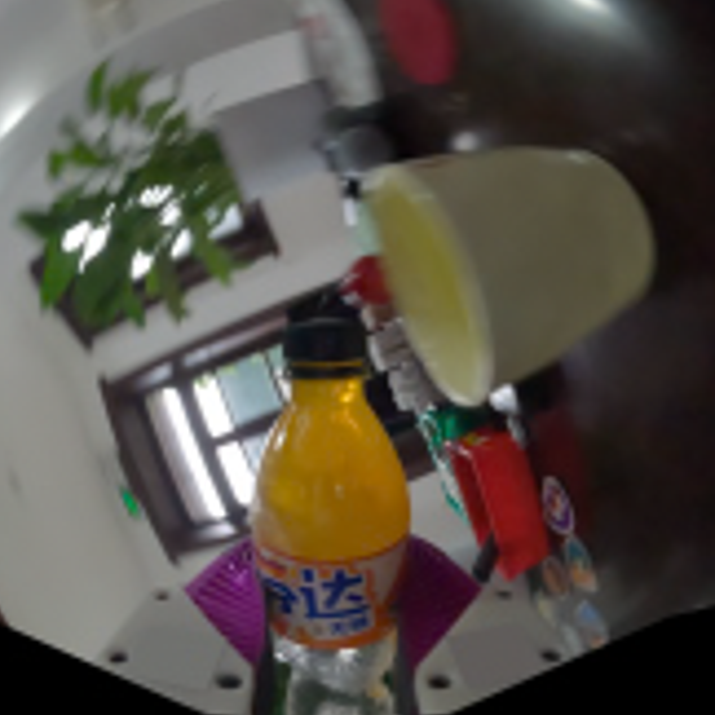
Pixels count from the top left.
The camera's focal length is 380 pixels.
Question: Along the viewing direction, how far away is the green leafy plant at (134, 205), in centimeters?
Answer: approximately 48.1 cm

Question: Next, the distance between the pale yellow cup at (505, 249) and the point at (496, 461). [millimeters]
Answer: approximately 256 mm

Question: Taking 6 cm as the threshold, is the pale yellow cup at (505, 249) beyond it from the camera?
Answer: yep

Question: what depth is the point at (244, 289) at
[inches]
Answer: approximately 129.1 in

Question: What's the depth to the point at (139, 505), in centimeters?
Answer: approximately 306.9 cm

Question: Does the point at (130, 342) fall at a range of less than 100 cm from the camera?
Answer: nope

